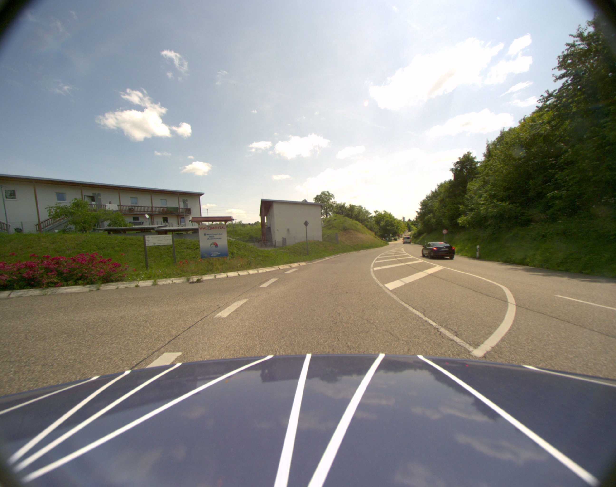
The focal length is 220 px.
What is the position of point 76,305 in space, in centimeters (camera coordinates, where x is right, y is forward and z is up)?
(-631, 587, -162)

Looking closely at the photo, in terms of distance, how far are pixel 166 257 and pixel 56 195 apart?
95.1 feet

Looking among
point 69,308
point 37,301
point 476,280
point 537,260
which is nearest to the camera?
point 69,308

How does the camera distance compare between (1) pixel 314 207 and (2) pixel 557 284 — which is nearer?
(2) pixel 557 284

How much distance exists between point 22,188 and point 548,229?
1962 inches

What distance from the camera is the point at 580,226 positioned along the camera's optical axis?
1175 centimetres

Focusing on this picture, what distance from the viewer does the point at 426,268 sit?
13947 millimetres

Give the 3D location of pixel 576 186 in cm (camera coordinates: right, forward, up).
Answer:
(1441, 1164, 319)

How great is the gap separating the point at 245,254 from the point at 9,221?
3137 centimetres

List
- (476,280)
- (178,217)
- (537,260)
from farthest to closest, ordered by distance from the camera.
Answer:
(178,217)
(537,260)
(476,280)

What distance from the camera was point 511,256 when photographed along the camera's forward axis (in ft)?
49.2

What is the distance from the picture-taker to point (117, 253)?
10794 millimetres

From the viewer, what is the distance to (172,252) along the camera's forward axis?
474 inches

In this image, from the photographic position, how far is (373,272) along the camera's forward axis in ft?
39.7

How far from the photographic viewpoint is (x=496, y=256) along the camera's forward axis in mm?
16459

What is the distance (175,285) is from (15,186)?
33.8m

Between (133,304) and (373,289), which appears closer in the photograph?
(133,304)

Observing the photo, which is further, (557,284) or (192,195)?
(192,195)

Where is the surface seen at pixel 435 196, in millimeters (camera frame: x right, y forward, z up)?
(31424, 53894, 12417)

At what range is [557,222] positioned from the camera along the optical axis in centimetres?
1384

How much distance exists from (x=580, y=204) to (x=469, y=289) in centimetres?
1079

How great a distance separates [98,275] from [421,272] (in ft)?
46.5

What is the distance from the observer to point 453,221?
3222cm
